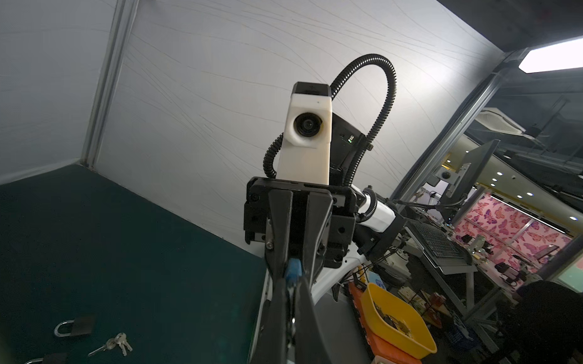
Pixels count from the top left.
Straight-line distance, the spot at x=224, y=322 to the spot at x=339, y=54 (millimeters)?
Close to 760 mm.
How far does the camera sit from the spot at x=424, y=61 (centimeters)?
Around 61.7 cm.
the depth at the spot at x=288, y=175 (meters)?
0.199 m.
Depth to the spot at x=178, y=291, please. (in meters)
Its depth is about 0.540 m.
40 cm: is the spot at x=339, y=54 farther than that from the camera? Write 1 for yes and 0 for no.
1
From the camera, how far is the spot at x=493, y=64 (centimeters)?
It's roughly 61.2 cm from the lens.
